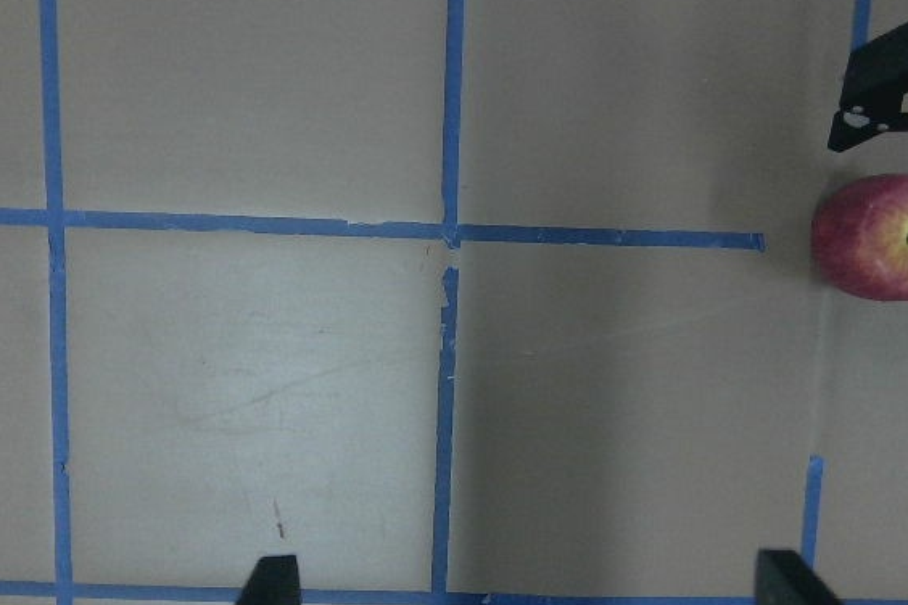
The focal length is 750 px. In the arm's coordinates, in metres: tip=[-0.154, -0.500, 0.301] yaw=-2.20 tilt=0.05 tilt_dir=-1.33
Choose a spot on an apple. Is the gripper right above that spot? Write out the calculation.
Apple: at (891, 237)
Going straight down, the gripper lands at: (473, 354)
Error right in the image ≈ 0.224 m
Error up in the image ≈ 0.069 m
Image right, in the arm's axes = (cos(yaw), sin(yaw)) = (cos(-2.20), sin(-2.20)) = (-0.589, -0.808)
Image up, in the arm's axes = (-sin(yaw), cos(yaw)) = (0.808, -0.589)
Move = error right × image right + error up × image up = 0.224 × (-0.589, -0.808) + 0.069 × (0.808, -0.589) = (-0.076, -0.222) m
Goal = tip + move = (-0.154, -0.500) + (-0.076, -0.222) = (-0.230, -0.722) m
Length of the move = √((-0.076)² + (-0.222)²) = 0.235 m
Lined up (within 0.02 m)? 0.235 ≥ 0.02, so no
